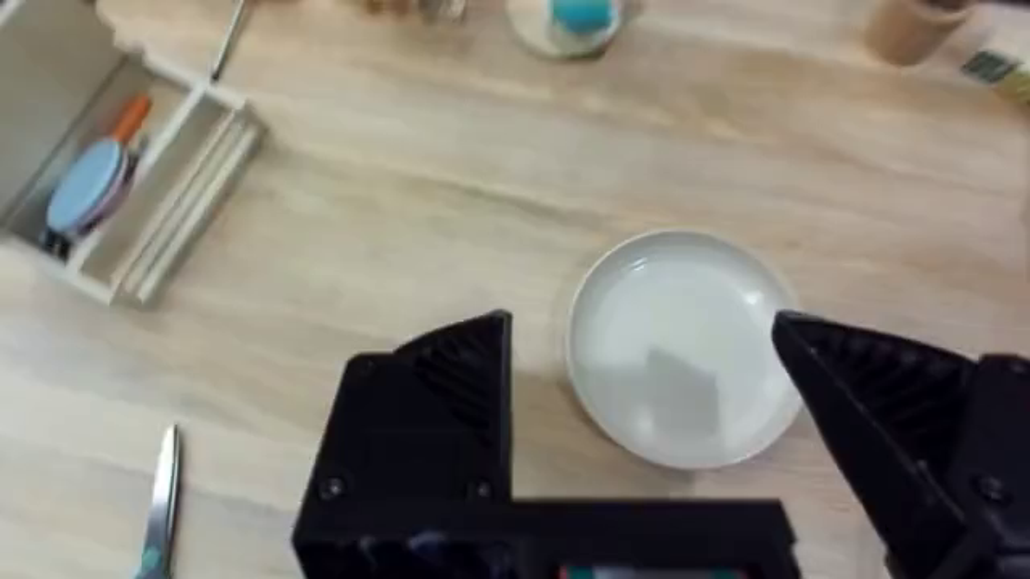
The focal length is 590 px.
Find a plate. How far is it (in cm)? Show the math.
Location: (684, 370)
Edge pixels: (668, 230), (692, 468)
Apparent size = √((692 - 668)² + (468 - 230)²) = 239 px
Real size ≈ 18.1 cm
Depth = focal length · real size / apparent size = 590 · 18.1 / 239 = 44.7 cm
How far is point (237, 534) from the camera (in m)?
0.422
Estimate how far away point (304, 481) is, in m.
0.430
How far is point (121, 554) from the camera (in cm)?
42.0
